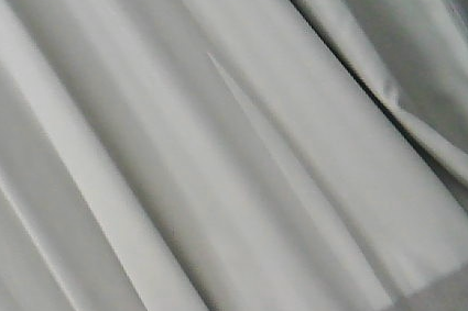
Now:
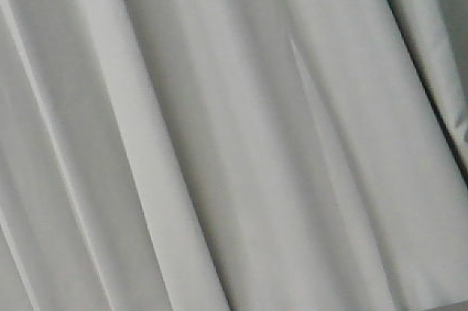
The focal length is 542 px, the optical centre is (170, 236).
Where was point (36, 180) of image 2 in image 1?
[9, 254]
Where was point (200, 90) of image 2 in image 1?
[144, 131]
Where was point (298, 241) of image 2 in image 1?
[275, 251]
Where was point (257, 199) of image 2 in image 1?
[224, 220]
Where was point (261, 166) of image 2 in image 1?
[219, 187]
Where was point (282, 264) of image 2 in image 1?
[265, 278]
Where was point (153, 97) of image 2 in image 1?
[100, 147]
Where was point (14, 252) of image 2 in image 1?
out of view
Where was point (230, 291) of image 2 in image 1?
out of view
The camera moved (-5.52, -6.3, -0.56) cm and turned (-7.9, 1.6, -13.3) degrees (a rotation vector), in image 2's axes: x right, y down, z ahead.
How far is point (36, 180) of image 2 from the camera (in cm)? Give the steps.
Same point in image 1: (9, 254)
Lens distortion: small
Corrected for the turn = (9, 254) rotated by (7.9, -1.6, 13.3) degrees = (0, 139)
Disparity in y = 139 - 180 = -41 px
Pixels from centre = 139 - 236 = -97 px
Depth = (focal length · move down - pixels from centre · move ahead) / disparity = (542 · (-6.3) - (-97) · (-0.56)) / (-41) = (-3414.6 - 54.32) / (-41) = -3468.92 / (-41) = 84.6 cm
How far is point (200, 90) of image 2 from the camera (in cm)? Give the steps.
Same point in image 1: (144, 131)
Lens distortion: small
Corrected for the turn = (144, 131) rotated by (7.9, -1.6, 13.3) degrees = (162, 46)
Disparity in y = 46 - 90 = -44 px
Pixels from centre = 46 - 236 = -190 px
Depth = (focal length · move down - pixels from centre · move ahead) / disparity = (542 · (-6.3) - (-190) · (-0.56)) / (-44) = (-3414.6 - 106.4) / (-44) = -3521 / (-44) = 80.0 cm
